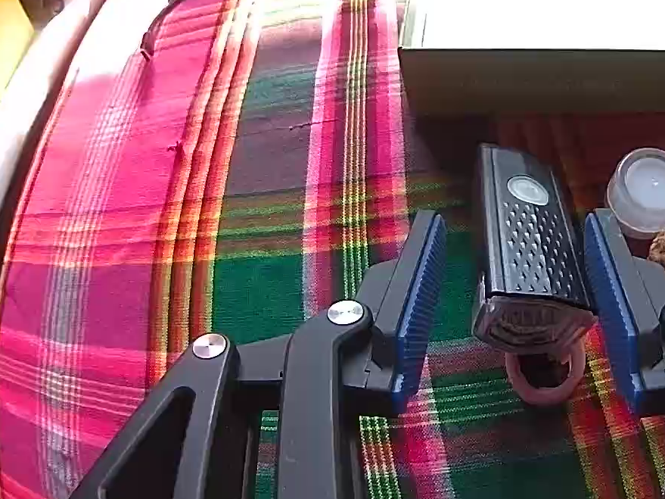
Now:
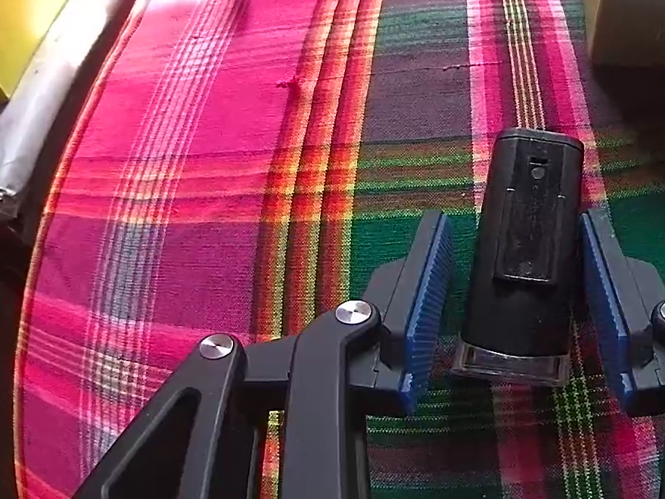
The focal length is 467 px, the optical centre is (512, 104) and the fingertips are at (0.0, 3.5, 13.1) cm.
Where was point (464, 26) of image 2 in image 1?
[312, 87]
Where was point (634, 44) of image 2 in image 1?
[447, 96]
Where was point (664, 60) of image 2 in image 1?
[484, 107]
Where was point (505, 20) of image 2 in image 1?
[346, 78]
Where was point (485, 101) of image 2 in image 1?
[319, 155]
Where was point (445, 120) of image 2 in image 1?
[286, 174]
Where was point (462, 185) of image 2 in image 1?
[293, 230]
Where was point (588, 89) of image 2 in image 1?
[408, 139]
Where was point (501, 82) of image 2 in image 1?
[334, 138]
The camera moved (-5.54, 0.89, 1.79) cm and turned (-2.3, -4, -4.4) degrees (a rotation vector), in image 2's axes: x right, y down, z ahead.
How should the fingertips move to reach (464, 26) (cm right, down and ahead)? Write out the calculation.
In image 1: (312, 87)
Lens distortion: too large to triangulate
Estimated depth ~ 18.2 cm
Right of the camera = (x - centre x) * depth / focal length = (464 - 512) * 18.2 / 467 = -1.9 cm
Down from the camera = (y - centre y) * depth / focal length = (26 - 104) * 18.2 / 467 = -3.0 cm
From the fingertips = (right, down, depth) - fingertips = (-1.9, -3.0, 18.2) - (0.0, 3.5, 13.1) = (-1.9, -6.5, 5.1) cm
Would closing now pinch that exact spot? no
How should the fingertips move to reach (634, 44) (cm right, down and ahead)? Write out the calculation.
In image 1: (447, 96)
Lens distortion: small
Corrected for the turn = (447, 96) rotated by (2.3, 4, 4.4) degrees = (481, 74)
Shift in x = 481 - 634 = -153 px
Pixels from centre = 481 - 512 = -31 px
Depth = (focal length * move right - pixels from centre * move ahead) / shift = (467 * (-5.54) - (-31) * 1.79) / (-153) = (-2587.18 - (-55.49)) / (-153) = -2531.69 / (-153) = 16.5 cm
Right of the camera = (x - centre x) * depth / focal length = (634 - 512) * 16.5 / 467 = 4.3 cm
Down from the camera = (y - centre y) * depth / focal length = (44 - 104) * 16.5 / 467 = -2.1 cm
From the fingertips = (right, down, depth) - fingertips = (4.3, -2.1, 16.5) - (0.0, 3.5, 13.1) = (4.3, -5.6, 3.4) cm
Would closing now pinch that exact spot? no
